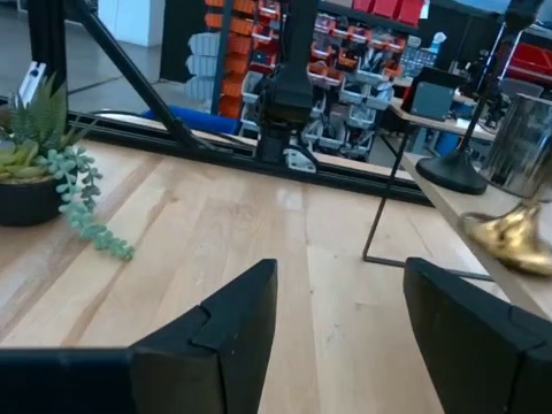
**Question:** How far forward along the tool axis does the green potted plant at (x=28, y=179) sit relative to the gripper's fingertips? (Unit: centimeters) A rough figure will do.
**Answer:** 25

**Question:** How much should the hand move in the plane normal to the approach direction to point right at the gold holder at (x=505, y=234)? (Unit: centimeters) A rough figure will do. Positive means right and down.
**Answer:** 12, 4

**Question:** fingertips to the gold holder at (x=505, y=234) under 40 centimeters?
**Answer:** yes

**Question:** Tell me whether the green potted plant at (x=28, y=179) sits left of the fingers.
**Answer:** yes

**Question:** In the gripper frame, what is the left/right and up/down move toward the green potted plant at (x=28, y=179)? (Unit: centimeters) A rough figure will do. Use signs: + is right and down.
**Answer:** -28, 4

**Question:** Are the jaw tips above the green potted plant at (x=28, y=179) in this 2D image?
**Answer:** no

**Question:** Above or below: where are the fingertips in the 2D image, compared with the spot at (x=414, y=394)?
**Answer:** above

